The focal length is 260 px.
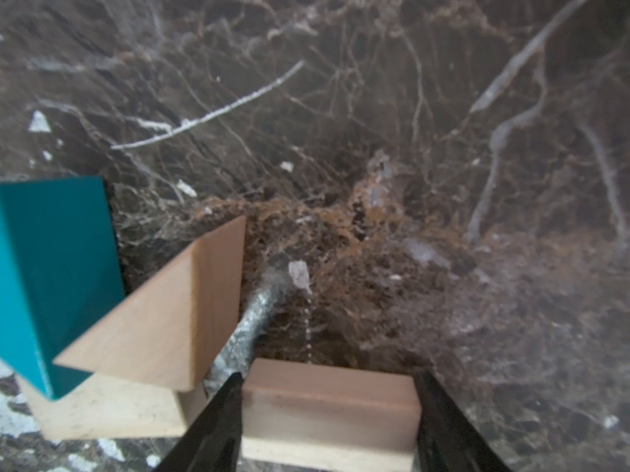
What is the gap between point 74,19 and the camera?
0.081m

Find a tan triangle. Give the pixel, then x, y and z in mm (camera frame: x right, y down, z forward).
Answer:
(165, 318), at (-38, 20, 69)

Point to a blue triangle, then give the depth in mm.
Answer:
(35, 265), 77 mm

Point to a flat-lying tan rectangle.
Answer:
(329,408)

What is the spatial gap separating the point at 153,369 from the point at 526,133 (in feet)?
0.391

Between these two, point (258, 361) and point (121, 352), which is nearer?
point (121, 352)

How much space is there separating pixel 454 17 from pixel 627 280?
9.1cm

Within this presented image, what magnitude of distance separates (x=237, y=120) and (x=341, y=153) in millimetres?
33

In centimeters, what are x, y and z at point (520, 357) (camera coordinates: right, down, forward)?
(7.2, 3.9, 8.8)

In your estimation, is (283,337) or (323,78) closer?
(323,78)

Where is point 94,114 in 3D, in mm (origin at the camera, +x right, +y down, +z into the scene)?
(-69, -36, 87)

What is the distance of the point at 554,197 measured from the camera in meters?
0.075

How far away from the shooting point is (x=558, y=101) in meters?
0.069

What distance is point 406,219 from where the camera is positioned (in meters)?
0.082

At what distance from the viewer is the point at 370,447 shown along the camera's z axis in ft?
0.280

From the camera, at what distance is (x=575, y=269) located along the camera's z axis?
7.9 centimetres

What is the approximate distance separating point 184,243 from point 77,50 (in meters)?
0.061

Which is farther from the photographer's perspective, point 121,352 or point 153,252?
point 153,252

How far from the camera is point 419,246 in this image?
83 millimetres

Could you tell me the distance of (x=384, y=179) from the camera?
0.080 m
